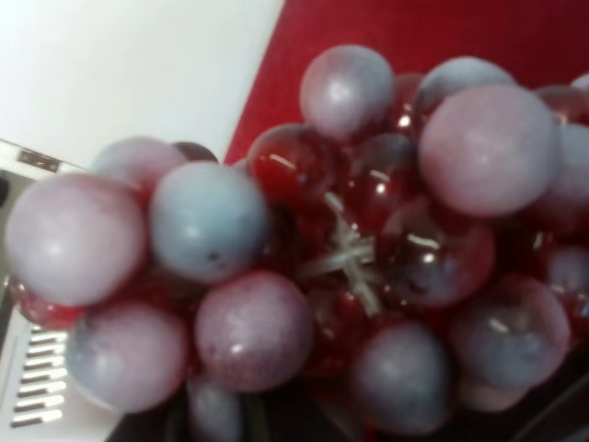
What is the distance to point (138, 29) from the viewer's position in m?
0.563

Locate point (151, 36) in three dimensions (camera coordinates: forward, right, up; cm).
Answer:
(57.4, -14.9, 19.8)

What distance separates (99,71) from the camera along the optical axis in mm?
564

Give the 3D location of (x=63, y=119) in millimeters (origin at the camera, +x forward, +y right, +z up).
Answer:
(562, -234, 112)

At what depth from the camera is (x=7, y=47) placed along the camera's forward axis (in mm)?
504

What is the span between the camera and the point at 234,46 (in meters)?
0.615

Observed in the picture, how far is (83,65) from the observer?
1.814 ft

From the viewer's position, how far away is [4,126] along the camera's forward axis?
1.756 feet

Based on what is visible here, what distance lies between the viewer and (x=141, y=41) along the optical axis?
571 mm

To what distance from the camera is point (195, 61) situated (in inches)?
24.04

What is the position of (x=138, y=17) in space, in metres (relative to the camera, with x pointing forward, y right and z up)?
(0.556, -0.157, 0.210)

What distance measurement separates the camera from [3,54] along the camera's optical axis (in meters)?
0.504
